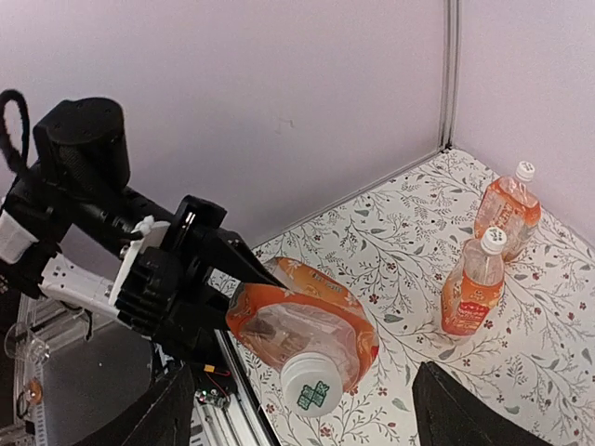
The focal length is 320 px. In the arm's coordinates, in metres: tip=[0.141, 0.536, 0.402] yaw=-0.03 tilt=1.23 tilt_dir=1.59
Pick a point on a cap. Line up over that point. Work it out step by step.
Cap: at (310, 376)
Going straight down, the gripper lands at: (321, 413)
Offset right in the image ≈ -0.002 m
Offset up in the image ≈ 0.016 m
Image right, in the arm's axes = (cos(yaw), sin(yaw)) = (cos(-0.03), sin(-0.03)) = (1.000, -0.030)
Image up, in the arm's axes = (-sin(yaw), cos(yaw)) = (0.030, 1.000)
Move = offset right · image right + offset up · image up = -0.002 · (1.000, -0.030) + 0.016 · (0.030, 1.000) = (-0.002, 0.016) m
New position = tip + move = (0.141, 0.536) + (-0.002, 0.016) = (0.139, 0.552) m
Length of the move = √((-0.002)² + 0.016²) = 0.016 m
Lined up before moving (within 0.02 m)? 0.016 < 0.02, so yes
